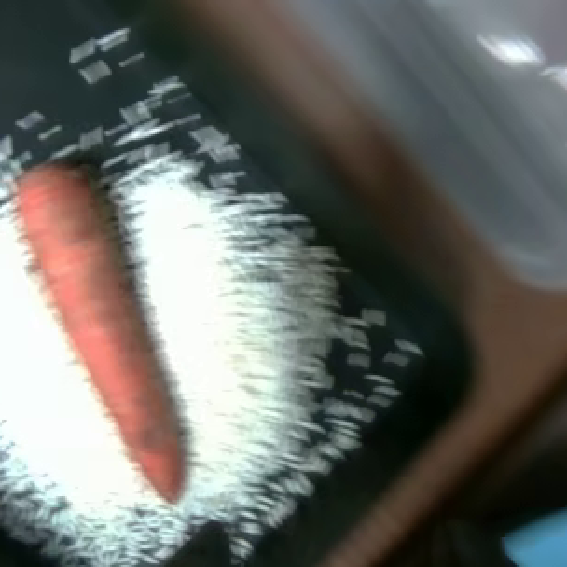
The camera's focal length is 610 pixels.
Suppose the picture is rotated 270 degrees counterclockwise. Is the carrot then in the top or bottom half? top
Which half of the photo would a careless crop have to discard to lose the carrot, left or right? left
